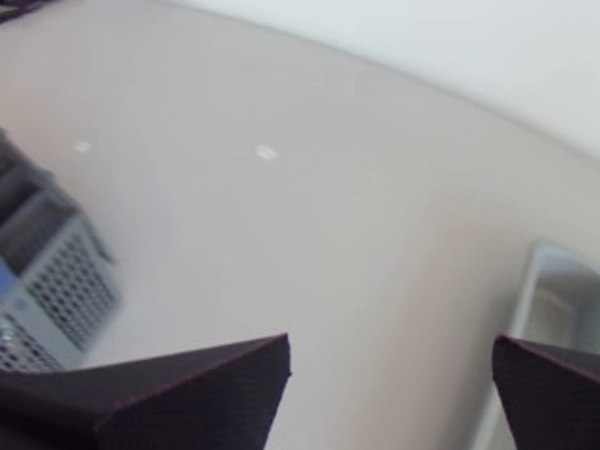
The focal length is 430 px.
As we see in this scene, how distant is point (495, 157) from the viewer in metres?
0.495

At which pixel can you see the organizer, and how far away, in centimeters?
[555, 296], 35.0 centimeters

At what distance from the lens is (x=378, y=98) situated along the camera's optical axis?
0.560 m

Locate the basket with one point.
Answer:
[21, 275]

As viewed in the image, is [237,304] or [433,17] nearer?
[237,304]

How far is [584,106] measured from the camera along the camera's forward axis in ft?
1.602

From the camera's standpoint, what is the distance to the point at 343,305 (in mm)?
356

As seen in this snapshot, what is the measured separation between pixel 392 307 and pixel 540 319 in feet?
0.469

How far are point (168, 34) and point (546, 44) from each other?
0.595 meters

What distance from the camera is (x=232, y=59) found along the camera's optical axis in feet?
2.007

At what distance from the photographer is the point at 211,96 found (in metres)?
0.545

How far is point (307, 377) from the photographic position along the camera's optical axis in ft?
1.033

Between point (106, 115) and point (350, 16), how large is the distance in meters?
0.386

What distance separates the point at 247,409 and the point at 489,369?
0.967 feet

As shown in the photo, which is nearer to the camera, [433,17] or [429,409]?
[429,409]

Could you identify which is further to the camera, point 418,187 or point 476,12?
point 476,12

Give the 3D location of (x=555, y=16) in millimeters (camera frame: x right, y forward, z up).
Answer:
(316, 434, 280)

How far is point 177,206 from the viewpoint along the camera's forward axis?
42.2 centimetres

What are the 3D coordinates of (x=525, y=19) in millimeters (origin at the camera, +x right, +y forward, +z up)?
(284, 462, 279)
